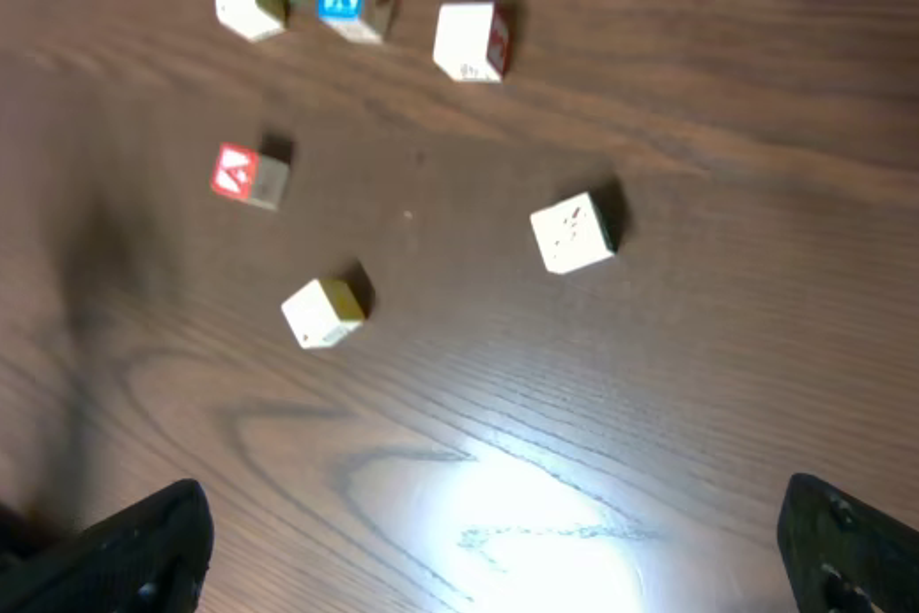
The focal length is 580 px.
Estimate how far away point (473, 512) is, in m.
0.329
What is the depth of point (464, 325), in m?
0.331
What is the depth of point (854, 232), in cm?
26.1
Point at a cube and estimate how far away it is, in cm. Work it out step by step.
Position in the image: (572, 240)
Edge pixels: (559, 204), (583, 267)
Apparent size = sqrt((583 - 559)^2 + (267 - 204)^2) = 67 px
Physical size: about 3.3 cm
Depth = focal length * physical size / apparent size = 580 * 3.3 / 67 = 28.6 cm
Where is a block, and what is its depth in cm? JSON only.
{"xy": [471, 43], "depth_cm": 29.3}
